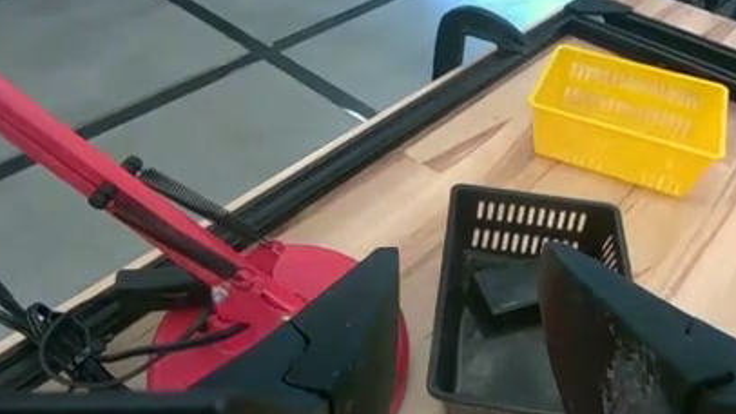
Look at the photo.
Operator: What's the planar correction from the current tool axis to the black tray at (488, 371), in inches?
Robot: right by 1.1 inches; down by 7.1 inches
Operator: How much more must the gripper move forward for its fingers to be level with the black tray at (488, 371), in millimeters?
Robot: 192 millimeters
